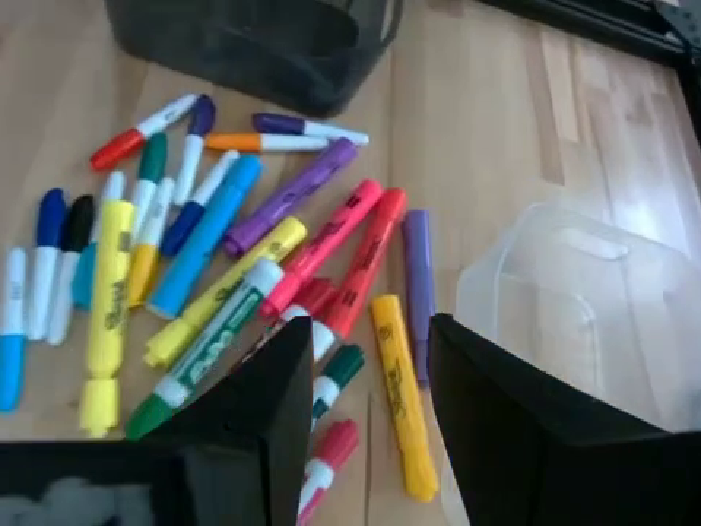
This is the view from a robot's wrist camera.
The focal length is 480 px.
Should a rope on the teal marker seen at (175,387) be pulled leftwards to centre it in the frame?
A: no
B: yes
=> A
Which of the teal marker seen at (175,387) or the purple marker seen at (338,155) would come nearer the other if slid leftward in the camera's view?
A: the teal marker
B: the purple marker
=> B
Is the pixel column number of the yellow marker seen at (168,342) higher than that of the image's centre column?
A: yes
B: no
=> B
